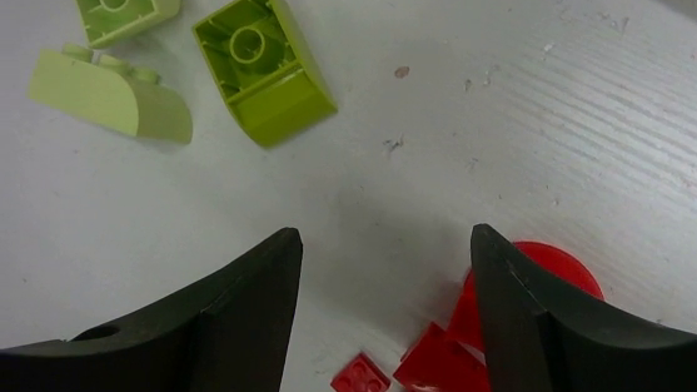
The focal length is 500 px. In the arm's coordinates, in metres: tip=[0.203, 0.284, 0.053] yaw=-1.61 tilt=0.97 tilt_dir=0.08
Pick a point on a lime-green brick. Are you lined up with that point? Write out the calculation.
Lime-green brick: at (257, 55)
Going straight down, the gripper lands at: (404, 233)
Error right in the picture: about -0.046 m
Error up in the picture: about 0.062 m
Picture right, in the arm's axes = (cos(yaw), sin(yaw)) = (cos(-1.61), sin(-1.61)) = (-0.039, -0.999)
Picture up, in the arm's axes = (-sin(yaw), cos(yaw)) = (0.999, -0.039)
Move = error right * picture right + error up * picture up = -0.046 * (-0.039, -0.999) + 0.062 * (0.999, -0.039) = (0.064, 0.044) m
Target = tip + move = (0.203, 0.284) + (0.064, 0.044) = (0.267, 0.328) m
Distance to move = sqrt(0.064^2 + 0.044^2) = 0.078 m
Lined up (within 0.02 m)? 0.078 >= 0.02, so no
